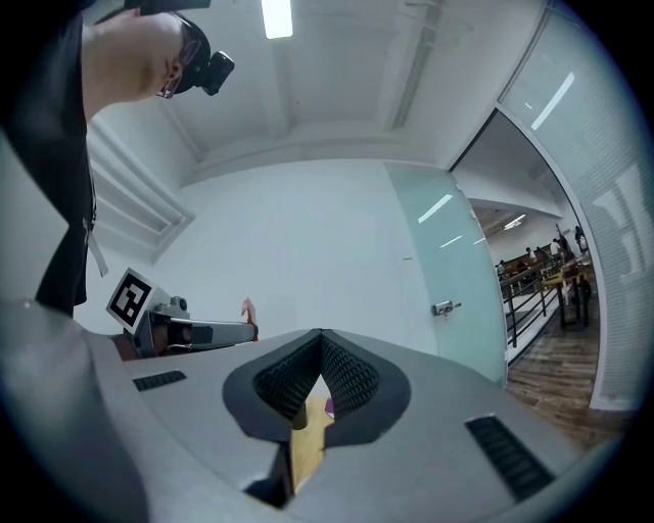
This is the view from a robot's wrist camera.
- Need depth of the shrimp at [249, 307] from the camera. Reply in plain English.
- From the lens, the shrimp at [249, 307] is about 188 mm away.
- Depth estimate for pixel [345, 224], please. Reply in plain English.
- The range from the camera to pixel [345, 224] is 1167 mm.
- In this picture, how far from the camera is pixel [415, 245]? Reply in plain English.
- Pixel [415, 245] lies at roughly 1096 mm from the camera.
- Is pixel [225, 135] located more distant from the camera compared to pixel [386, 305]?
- Yes.
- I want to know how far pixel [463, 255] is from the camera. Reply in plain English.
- In this image, the depth of pixel [463, 255] is roughly 1045 mm.
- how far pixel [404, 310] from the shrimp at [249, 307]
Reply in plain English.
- Straight-line distance, pixel [404, 310] to the shrimp at [249, 307]: 1069 mm.
